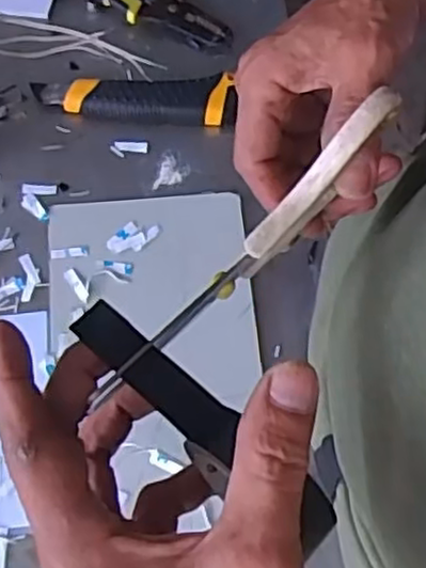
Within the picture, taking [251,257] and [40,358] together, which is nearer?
[251,257]

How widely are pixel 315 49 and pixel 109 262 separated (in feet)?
0.81

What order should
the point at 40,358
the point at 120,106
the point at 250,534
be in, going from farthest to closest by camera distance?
the point at 120,106, the point at 40,358, the point at 250,534

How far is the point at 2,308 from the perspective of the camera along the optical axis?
509 millimetres

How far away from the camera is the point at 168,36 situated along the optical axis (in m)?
0.58

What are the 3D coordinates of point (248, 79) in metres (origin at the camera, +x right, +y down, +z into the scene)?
(0.016, -0.094, 0.331)

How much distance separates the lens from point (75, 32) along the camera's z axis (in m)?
0.57

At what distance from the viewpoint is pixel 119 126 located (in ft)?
1.83

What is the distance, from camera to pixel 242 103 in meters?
0.33

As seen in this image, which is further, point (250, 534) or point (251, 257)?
point (251, 257)

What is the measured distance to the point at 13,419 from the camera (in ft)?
0.83

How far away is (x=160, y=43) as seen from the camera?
582 mm

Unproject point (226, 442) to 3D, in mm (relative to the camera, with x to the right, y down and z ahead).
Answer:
(5, 56, 272)

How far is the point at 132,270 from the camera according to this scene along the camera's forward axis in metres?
0.52

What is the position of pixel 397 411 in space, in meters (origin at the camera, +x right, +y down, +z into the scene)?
(0.073, 0.050, 0.303)

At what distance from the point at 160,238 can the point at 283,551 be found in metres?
0.32

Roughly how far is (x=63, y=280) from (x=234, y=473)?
0.30m

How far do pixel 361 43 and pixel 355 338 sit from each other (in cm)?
13.1

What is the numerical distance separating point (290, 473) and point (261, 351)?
269 millimetres

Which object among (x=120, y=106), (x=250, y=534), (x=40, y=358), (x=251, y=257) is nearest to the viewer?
(x=250, y=534)

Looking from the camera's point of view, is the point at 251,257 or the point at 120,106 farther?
the point at 120,106

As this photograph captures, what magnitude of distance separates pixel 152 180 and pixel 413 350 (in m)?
0.29

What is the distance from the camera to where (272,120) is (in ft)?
1.09
